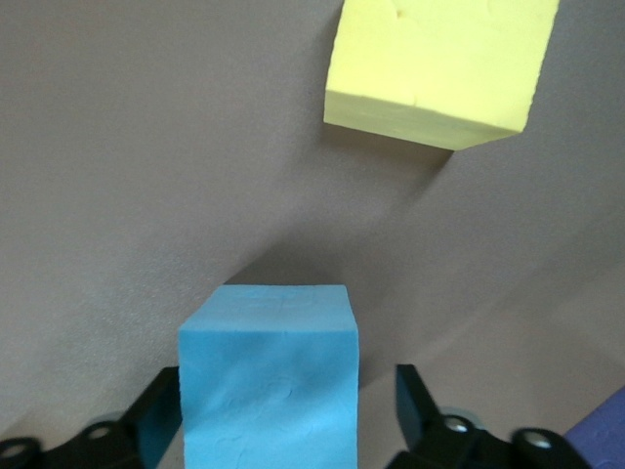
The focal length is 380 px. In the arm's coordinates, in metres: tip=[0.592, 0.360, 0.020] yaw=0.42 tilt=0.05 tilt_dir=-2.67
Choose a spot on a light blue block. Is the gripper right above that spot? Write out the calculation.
Light blue block: at (270, 352)
Where the gripper would land: (289, 373)
Error right in the image ≈ -0.001 m
Error up in the image ≈ 0.029 m
Image right, in the arm's axes = (cos(yaw), sin(yaw)) = (cos(0.42), sin(0.42)) = (0.913, 0.408)
Image up, in the arm's axes = (-sin(yaw), cos(yaw)) = (-0.408, 0.913)
Move = error right × image right + error up × image up = -0.001 × (0.913, 0.408) + 0.029 × (-0.408, 0.913) = (-0.013, 0.026) m
New position = tip + move = (0.592, 0.360) + (-0.013, 0.026) = (0.579, 0.386) m
Distance to move = √((-0.013)² + 0.026²) = 0.029 m
Lined up (within 0.02 m)? 0.029 ≥ 0.02, so no
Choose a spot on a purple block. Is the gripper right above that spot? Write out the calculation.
Purple block: at (598, 437)
Where the gripper would land: (289, 373)
Error right in the image ≈ 0.147 m
Error up in the image ≈ -0.043 m
Image right, in the arm's axes = (cos(yaw), sin(yaw)) = (cos(0.42), sin(0.42)) = (0.913, 0.408)
Image up, in the arm's axes = (-sin(yaw), cos(yaw)) = (-0.408, 0.913)
Move = error right × image right + error up × image up = 0.147 × (0.913, 0.408) + (-0.043) × (-0.408, 0.913) = (0.152, 0.021) m
New position = tip + move = (0.592, 0.360) + (0.152, 0.021) = (0.744, 0.381) m
Distance to move = √(0.152² + 0.021²) = 0.153 m
Lined up (within 0.02 m)? 0.153 ≥ 0.02, so no
